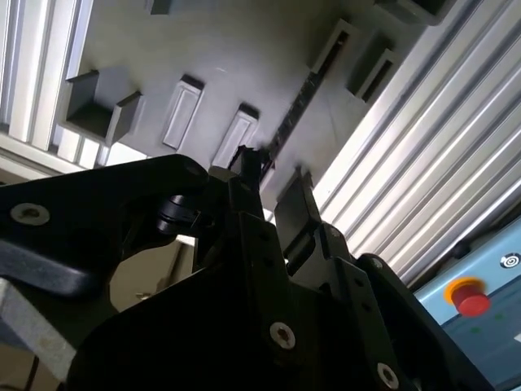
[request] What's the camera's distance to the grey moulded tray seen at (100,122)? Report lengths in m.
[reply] ~0.238m
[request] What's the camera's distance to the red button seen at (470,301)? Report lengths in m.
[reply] ~0.290m
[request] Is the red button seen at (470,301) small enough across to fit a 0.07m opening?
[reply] Yes
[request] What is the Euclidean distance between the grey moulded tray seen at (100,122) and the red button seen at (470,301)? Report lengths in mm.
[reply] ~349mm
